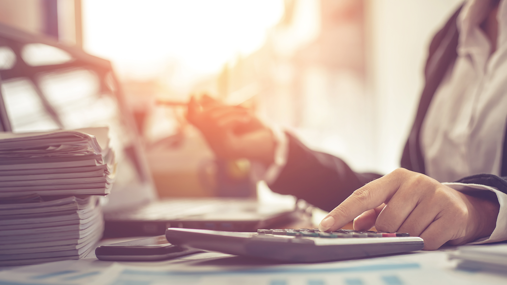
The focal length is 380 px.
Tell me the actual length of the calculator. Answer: Probably 16.4 centimeters.
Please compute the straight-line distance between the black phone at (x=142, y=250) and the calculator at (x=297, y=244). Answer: 11.1 centimeters
